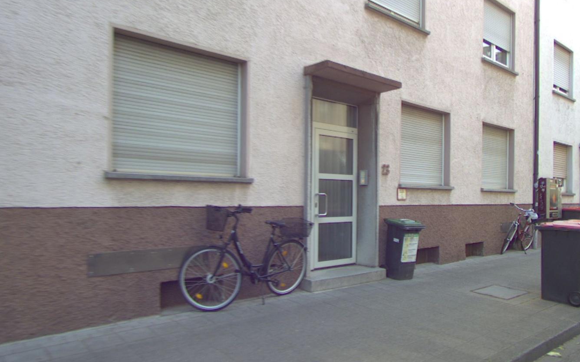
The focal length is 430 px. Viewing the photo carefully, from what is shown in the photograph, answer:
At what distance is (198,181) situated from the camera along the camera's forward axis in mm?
4931

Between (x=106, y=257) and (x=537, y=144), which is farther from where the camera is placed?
(x=537, y=144)

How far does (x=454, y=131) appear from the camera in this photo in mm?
8472

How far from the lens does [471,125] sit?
353 inches

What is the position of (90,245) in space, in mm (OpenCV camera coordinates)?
(-1925, 602, 4168)

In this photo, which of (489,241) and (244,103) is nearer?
(244,103)

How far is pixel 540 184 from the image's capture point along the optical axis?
10912 mm

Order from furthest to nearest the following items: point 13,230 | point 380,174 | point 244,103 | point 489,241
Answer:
point 489,241, point 380,174, point 244,103, point 13,230

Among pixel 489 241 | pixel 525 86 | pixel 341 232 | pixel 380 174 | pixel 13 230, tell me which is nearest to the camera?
pixel 13 230

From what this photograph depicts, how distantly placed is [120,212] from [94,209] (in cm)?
26

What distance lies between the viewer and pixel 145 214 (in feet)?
14.9

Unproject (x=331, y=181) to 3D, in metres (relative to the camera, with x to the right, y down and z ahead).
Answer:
(0.73, 0.00, 7.56)

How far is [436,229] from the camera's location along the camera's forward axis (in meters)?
8.04

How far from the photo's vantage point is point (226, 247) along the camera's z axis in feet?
15.8

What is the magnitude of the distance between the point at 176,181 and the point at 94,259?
114cm

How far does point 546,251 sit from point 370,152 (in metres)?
2.82

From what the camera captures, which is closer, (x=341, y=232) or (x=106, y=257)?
(x=106, y=257)

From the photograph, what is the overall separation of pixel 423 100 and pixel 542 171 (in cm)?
556

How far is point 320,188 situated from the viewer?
255 inches

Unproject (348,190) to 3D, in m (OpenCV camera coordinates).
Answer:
(0.98, 0.16, 7.26)

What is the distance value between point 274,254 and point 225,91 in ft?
6.76

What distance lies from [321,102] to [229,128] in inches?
110

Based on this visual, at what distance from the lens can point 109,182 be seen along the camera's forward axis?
14.2 feet
